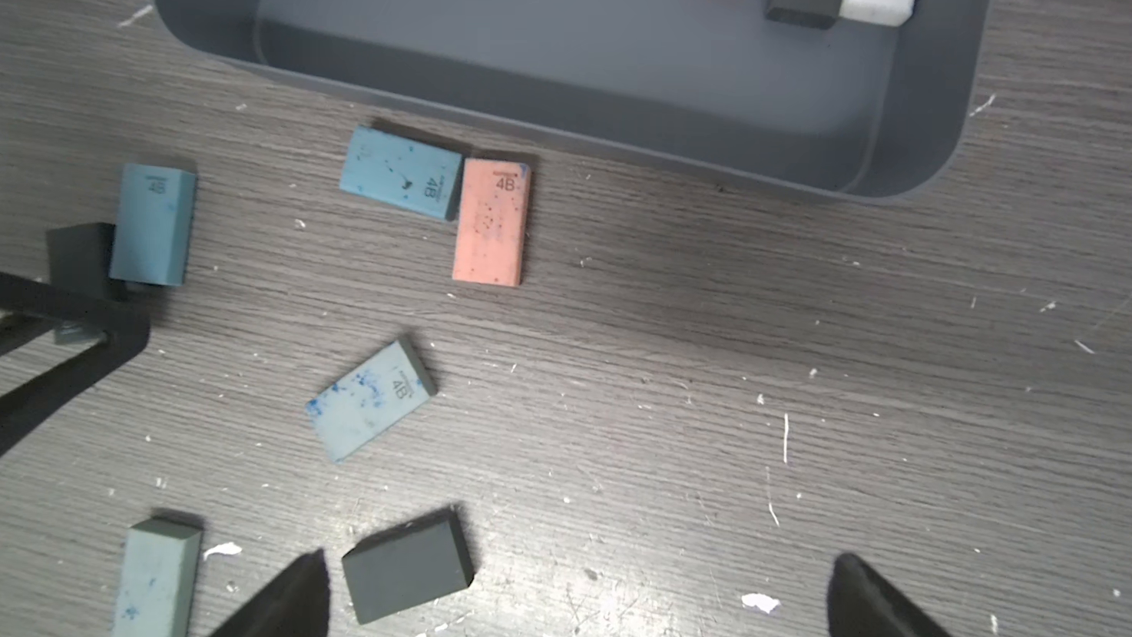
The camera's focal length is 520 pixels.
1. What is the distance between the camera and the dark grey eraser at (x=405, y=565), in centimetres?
19.1 cm
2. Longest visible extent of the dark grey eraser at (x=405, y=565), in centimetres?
4.6 cm
